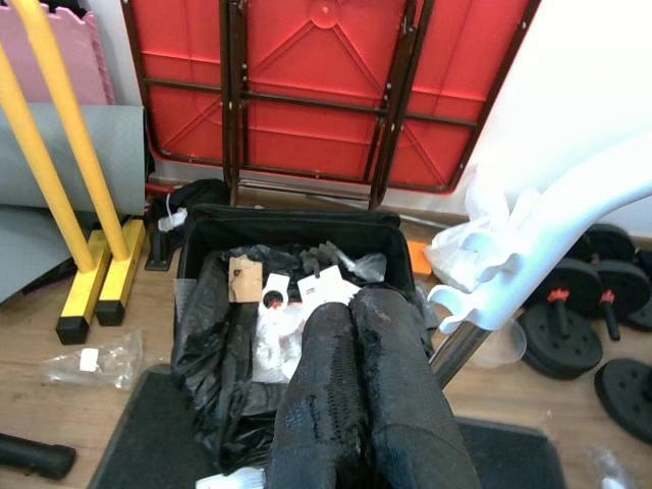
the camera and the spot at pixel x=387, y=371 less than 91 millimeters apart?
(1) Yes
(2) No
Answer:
1
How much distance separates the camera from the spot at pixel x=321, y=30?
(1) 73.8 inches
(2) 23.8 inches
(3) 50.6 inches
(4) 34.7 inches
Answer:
4
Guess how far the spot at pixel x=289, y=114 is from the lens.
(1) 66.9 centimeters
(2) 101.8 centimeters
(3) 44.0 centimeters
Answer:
2
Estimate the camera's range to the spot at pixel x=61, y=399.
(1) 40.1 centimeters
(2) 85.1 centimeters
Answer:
2
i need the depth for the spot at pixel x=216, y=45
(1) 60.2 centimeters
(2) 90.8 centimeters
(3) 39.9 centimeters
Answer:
2
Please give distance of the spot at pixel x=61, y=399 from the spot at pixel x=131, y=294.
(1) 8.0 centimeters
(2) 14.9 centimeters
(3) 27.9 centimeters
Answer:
3
